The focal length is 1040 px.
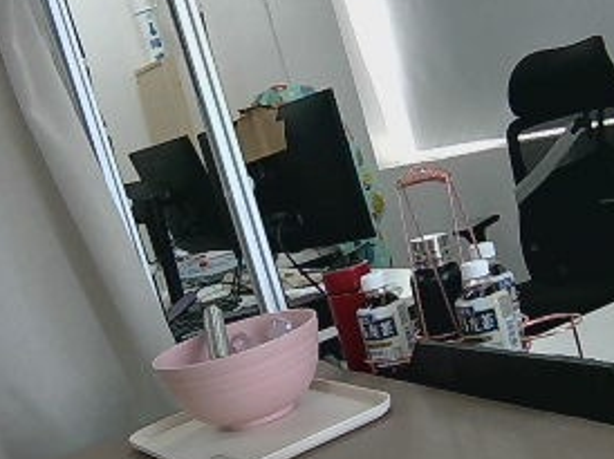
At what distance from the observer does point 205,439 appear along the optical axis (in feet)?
3.808

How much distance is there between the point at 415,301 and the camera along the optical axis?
1269mm

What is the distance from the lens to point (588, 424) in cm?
86.8

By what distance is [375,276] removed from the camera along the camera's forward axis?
4.128 ft

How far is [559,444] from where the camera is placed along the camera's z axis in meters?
0.842

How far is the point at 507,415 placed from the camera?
94.8 centimetres

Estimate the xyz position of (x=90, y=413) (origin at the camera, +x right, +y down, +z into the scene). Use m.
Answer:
(-0.387, 0.330, 1.865)

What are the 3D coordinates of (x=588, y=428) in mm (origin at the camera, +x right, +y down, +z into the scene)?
(237, 168, 856)

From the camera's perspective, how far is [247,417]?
3.733 ft

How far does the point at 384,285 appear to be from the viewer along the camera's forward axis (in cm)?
125.3

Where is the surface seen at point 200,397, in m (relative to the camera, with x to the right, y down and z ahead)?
(-0.116, 0.184, 1.132)

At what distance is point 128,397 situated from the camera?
6.237ft
